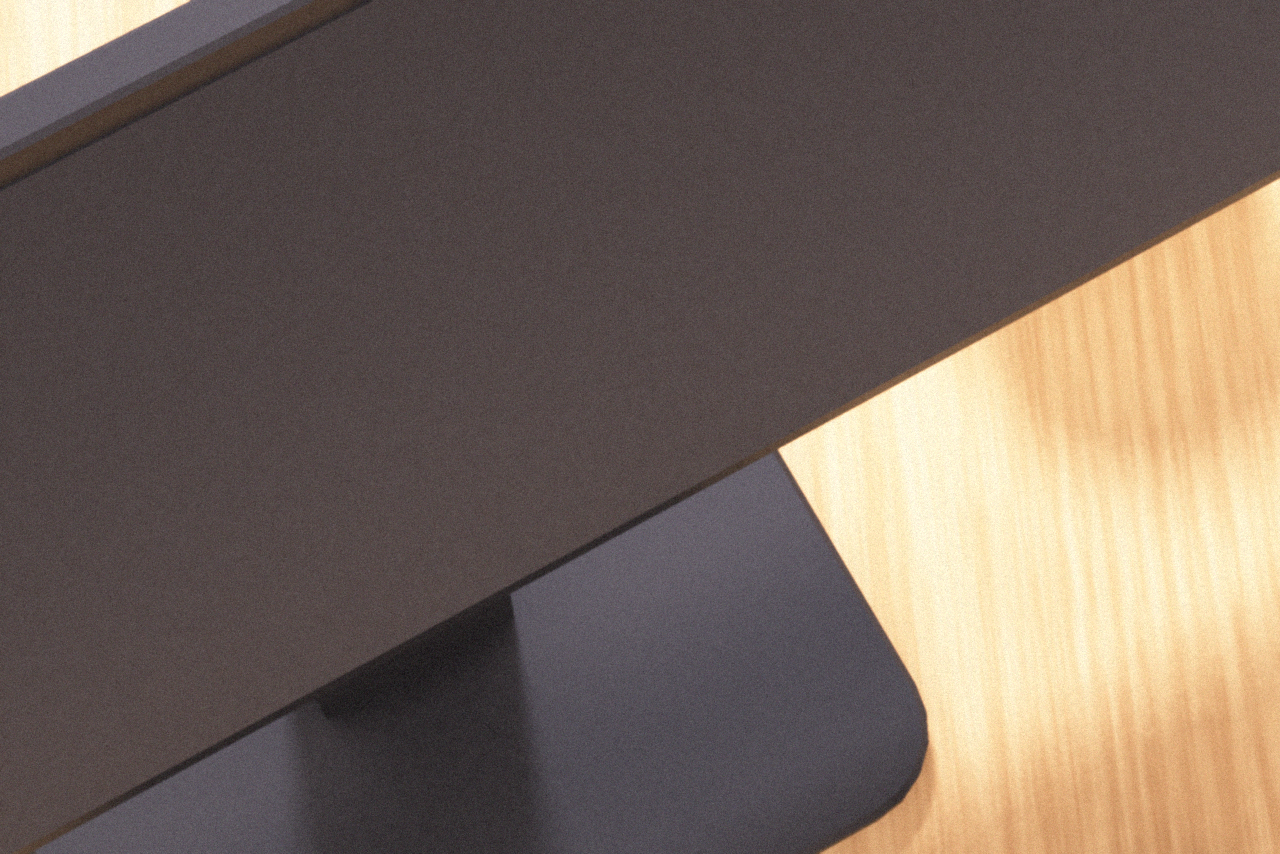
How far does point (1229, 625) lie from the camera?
0.885m

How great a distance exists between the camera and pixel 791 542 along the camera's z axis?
882mm

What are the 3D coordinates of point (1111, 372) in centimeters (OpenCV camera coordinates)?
(12.6, -1.5, 90.4)

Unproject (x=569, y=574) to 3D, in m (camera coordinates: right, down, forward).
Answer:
(-0.018, 0.038, 0.879)

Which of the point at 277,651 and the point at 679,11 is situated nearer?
the point at 679,11

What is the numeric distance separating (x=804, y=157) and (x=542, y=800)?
293 millimetres

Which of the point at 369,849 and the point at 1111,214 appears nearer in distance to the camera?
the point at 1111,214

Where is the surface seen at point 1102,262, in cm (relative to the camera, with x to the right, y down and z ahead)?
(11.1, -4.0, 81.2)

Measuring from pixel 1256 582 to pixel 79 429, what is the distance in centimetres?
42.8

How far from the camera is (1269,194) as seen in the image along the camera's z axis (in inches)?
36.13

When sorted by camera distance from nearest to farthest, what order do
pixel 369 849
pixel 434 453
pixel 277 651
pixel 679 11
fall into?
pixel 679 11 → pixel 434 453 → pixel 277 651 → pixel 369 849

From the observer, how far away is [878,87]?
0.600 meters

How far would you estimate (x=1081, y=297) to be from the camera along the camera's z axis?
0.910m

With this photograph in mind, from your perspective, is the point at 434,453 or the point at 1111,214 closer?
the point at 434,453

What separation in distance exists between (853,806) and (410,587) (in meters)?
0.167

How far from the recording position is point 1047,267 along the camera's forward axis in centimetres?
78.8

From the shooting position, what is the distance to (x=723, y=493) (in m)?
0.885

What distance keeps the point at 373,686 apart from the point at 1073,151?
25.4cm

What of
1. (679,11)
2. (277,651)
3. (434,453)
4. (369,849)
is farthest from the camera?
(369,849)

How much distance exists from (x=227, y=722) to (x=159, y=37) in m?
0.351

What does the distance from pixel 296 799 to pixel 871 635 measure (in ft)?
0.504

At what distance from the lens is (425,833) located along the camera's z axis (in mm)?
861

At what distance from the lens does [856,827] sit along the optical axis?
0.863m
